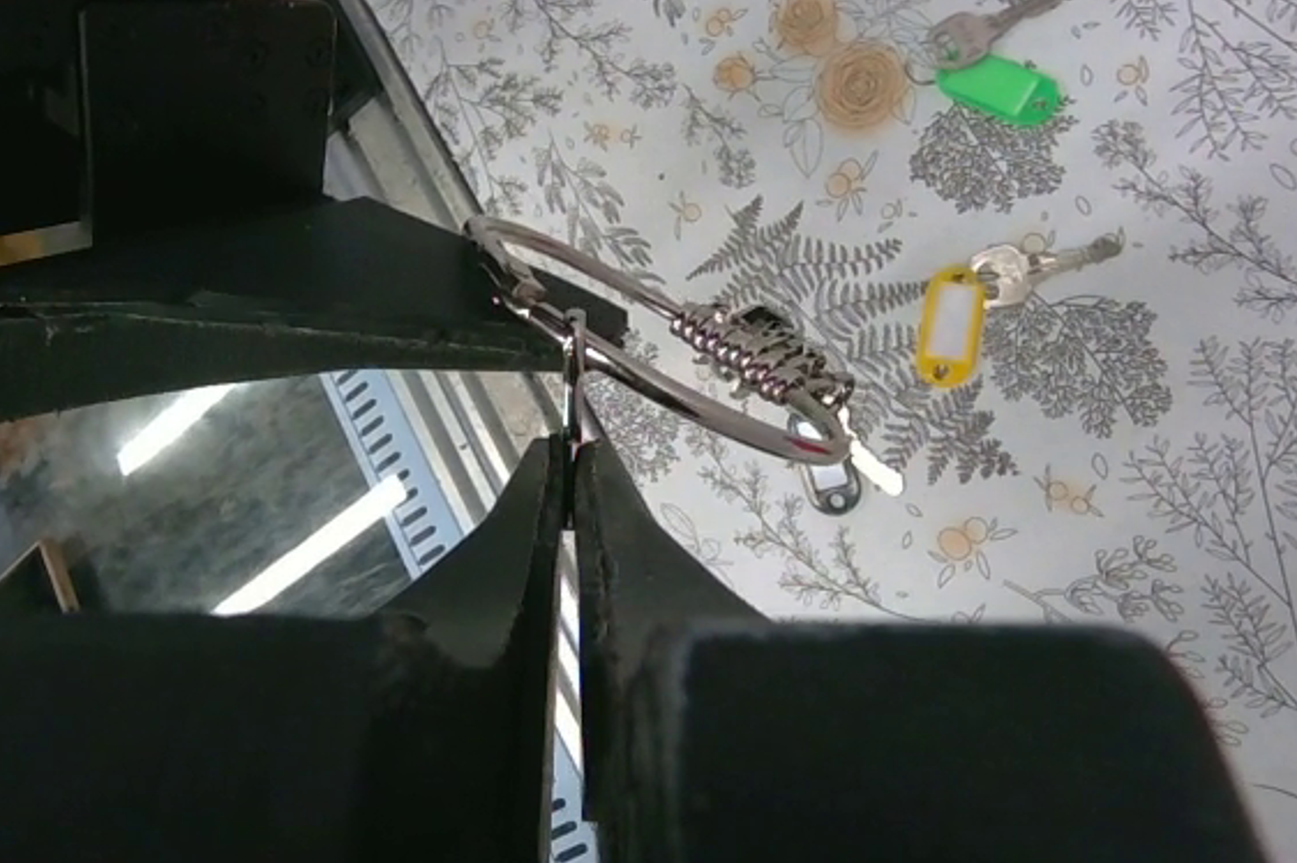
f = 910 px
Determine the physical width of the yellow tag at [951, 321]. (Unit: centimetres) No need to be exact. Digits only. 2
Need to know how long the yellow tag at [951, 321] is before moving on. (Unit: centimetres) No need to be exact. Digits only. 5
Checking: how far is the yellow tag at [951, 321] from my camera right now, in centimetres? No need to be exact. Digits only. 36
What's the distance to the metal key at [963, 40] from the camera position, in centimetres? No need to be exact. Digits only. 37
